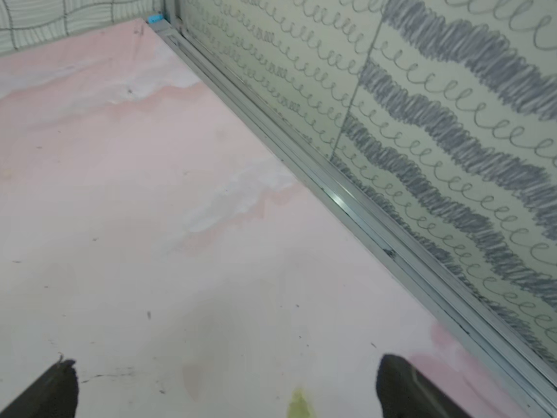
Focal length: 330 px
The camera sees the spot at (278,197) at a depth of 29.7 centimeters.
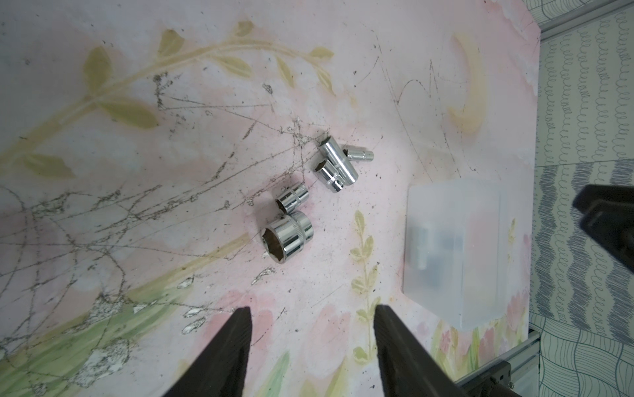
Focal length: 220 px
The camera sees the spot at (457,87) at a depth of 35.0 centimeters.
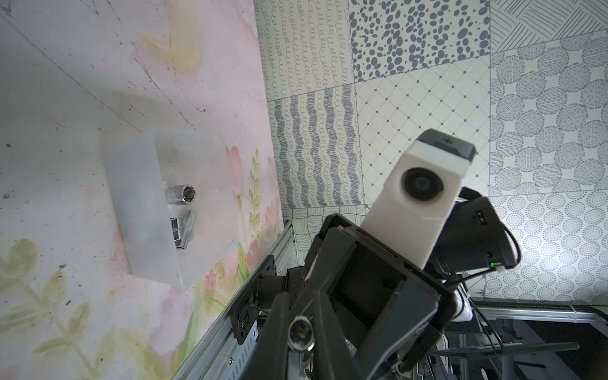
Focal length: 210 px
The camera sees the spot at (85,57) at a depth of 20.0 centimeters.
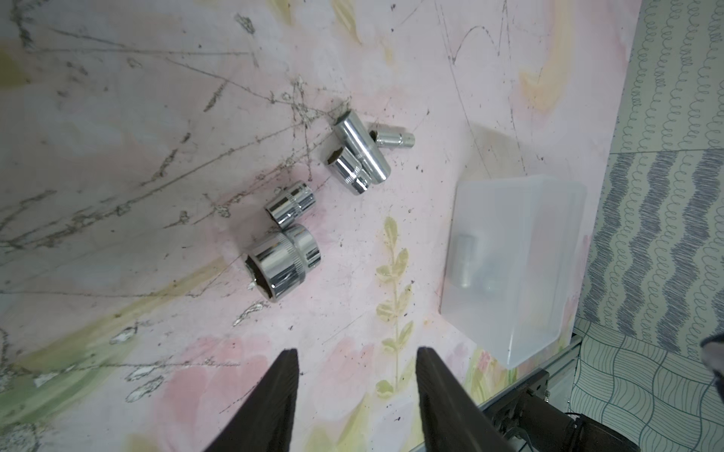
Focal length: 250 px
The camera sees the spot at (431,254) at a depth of 24.0 centimeters.
